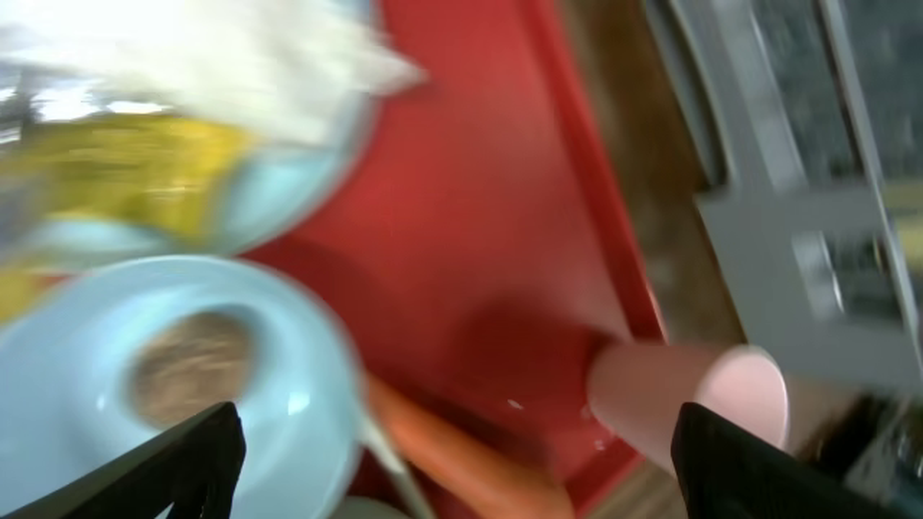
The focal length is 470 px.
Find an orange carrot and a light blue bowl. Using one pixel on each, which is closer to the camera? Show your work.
Orange carrot: at (462, 460), depth ≈ 22.8 cm
Light blue bowl: at (312, 359), depth ≈ 20.2 cm
Compare the depths: 20.2 < 22.8
Closer: light blue bowl
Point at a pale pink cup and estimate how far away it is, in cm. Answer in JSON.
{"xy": [649, 387], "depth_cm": 24.6}
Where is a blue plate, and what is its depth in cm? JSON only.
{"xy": [296, 195], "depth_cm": 19.9}
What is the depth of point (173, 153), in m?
0.168
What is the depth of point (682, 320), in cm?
33.0
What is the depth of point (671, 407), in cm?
22.8
